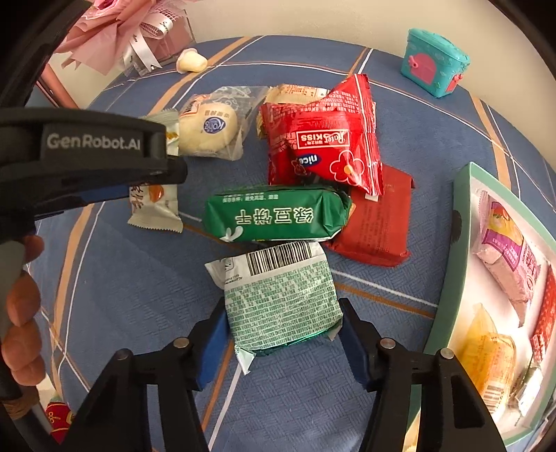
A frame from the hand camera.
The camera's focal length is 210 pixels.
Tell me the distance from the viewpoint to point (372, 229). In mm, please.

Roughly 112 mm from the viewpoint.

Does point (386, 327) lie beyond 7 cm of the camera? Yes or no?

yes

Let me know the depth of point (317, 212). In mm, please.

99 mm from the camera.

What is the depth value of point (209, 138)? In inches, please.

Depth: 5.0 in.

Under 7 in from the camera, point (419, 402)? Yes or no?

yes

